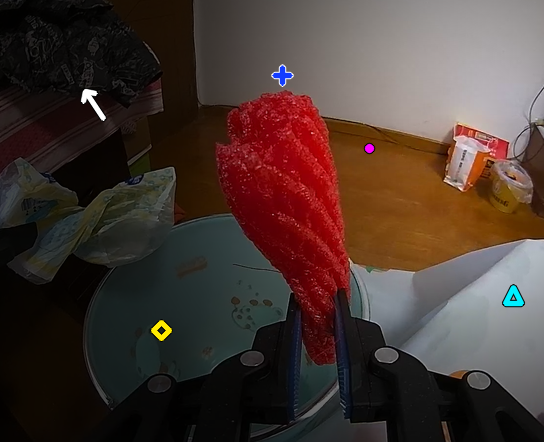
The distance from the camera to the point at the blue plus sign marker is 192.1 cm.
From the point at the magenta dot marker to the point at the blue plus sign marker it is 79.5 cm.
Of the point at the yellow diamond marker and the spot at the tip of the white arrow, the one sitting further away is the spot at the tip of the white arrow.
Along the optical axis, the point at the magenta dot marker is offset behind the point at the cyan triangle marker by 159.0 cm.
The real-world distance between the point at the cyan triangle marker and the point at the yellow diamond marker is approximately 35.7 cm.
